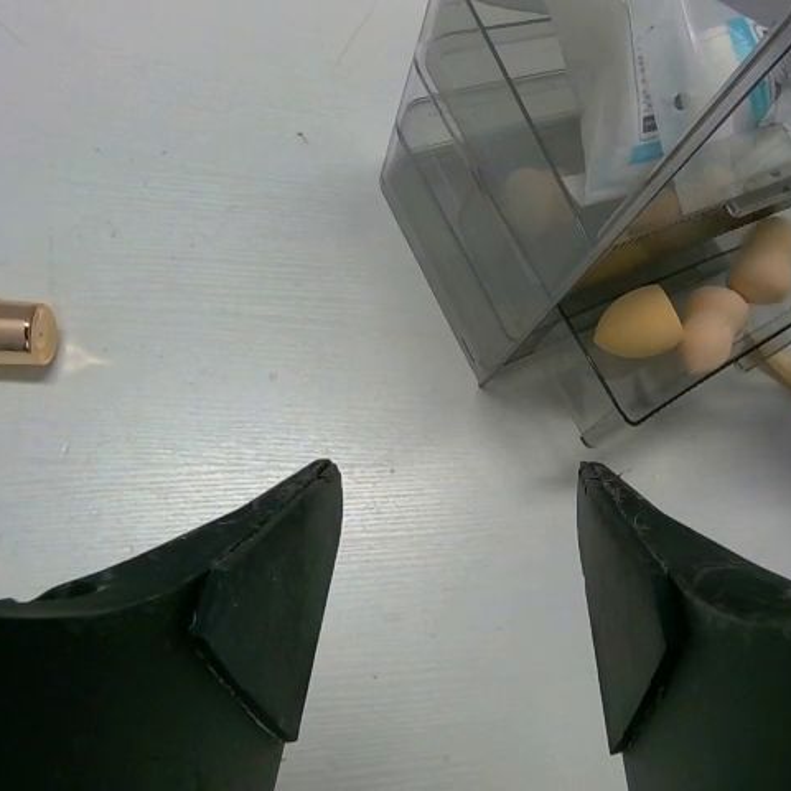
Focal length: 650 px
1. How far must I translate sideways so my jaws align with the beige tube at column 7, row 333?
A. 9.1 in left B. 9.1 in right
A. 9.1 in left
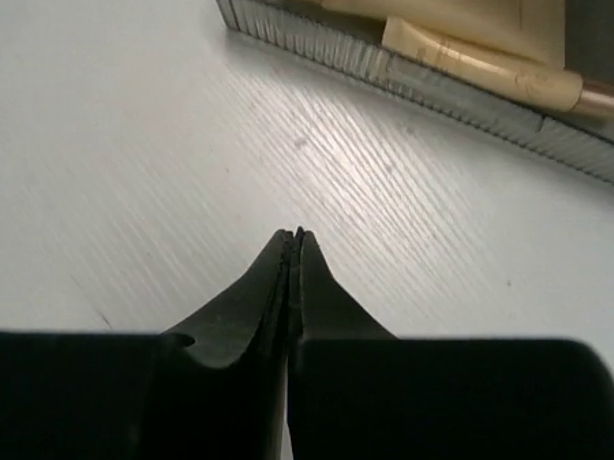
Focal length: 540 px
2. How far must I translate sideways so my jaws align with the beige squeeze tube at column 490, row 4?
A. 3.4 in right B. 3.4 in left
A. 3.4 in right
